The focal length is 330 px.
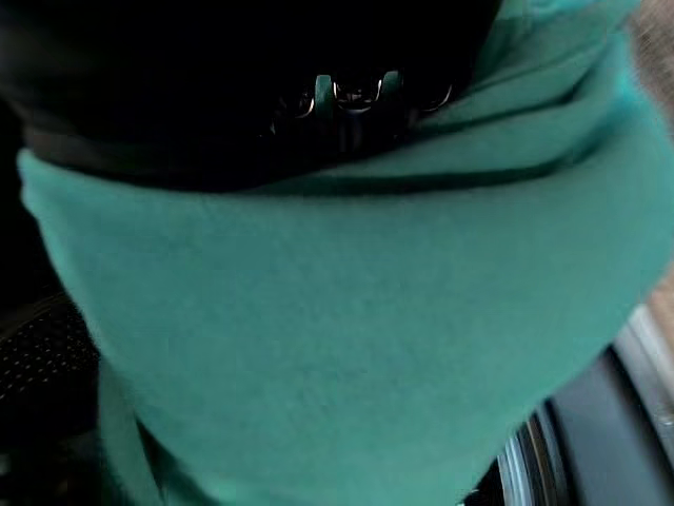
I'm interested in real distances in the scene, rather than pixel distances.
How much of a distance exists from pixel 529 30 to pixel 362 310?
2.65 inches

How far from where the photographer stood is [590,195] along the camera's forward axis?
6.7 centimetres

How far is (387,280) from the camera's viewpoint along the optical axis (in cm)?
6.0

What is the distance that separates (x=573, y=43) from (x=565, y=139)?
1.9 centimetres

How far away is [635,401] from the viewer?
7.68 inches

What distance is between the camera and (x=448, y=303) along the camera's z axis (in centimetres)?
6.3

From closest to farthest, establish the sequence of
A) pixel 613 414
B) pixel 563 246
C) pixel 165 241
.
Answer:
pixel 165 241 < pixel 563 246 < pixel 613 414

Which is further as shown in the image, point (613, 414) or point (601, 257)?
point (613, 414)

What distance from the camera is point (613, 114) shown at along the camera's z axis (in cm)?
6.8

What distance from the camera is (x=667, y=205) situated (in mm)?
74

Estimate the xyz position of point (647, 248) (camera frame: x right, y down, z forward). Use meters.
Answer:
(0.076, -0.005, 0.077)

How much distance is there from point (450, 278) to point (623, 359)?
223 millimetres

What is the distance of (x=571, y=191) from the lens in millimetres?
66

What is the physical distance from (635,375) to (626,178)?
0.662 ft

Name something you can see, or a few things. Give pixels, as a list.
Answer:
- cloth (349,349)

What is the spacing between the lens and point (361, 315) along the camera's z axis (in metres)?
0.061

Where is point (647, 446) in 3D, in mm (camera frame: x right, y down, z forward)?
(184, 100, 183)

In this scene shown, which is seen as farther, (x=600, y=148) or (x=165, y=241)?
(x=600, y=148)
